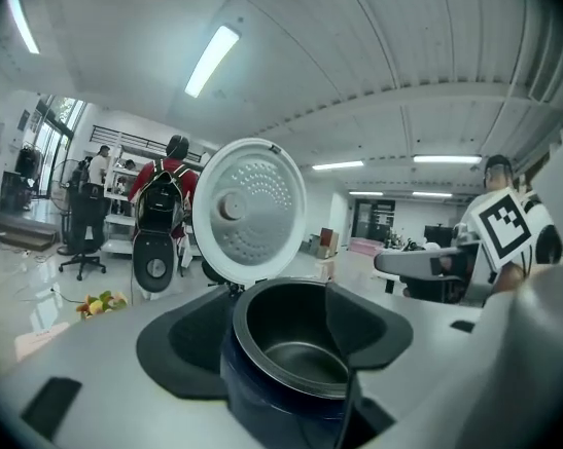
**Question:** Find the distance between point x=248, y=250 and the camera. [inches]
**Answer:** Its depth is about 10.9 inches.

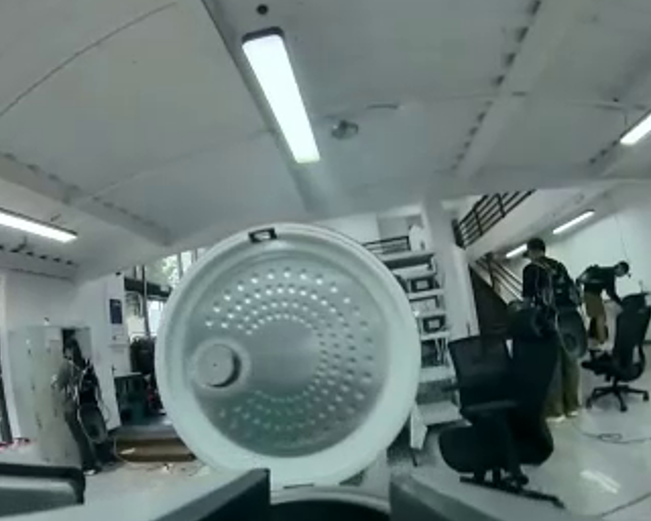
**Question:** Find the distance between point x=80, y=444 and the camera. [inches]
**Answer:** Its depth is about 107.8 inches.

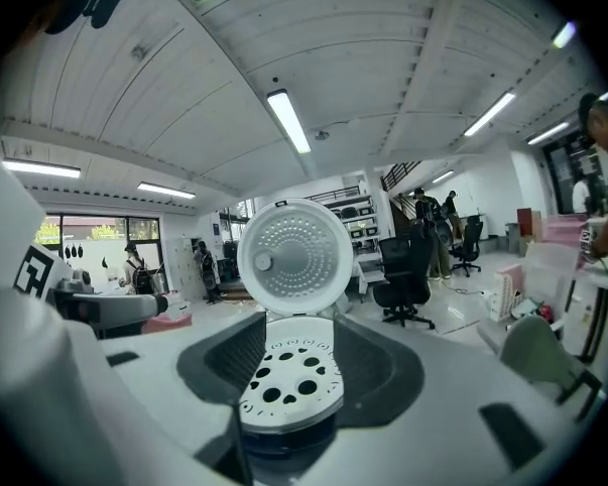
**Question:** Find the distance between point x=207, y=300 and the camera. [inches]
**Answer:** Its depth is about 139.2 inches.

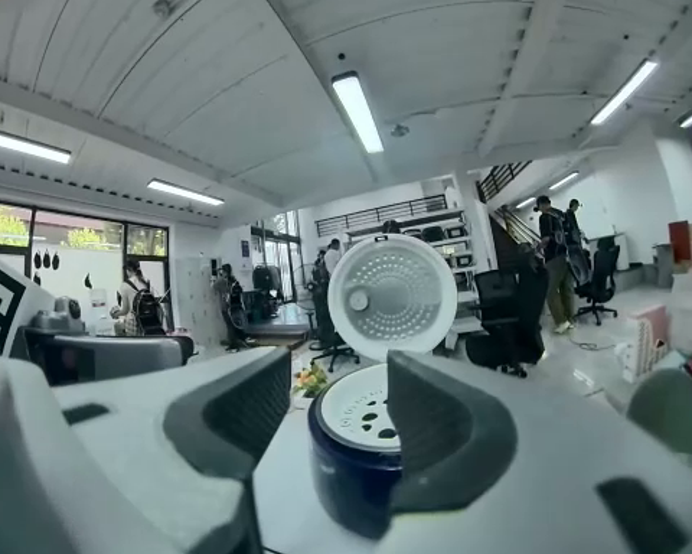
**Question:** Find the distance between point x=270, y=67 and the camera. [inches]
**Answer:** Its depth is about 46.9 inches.

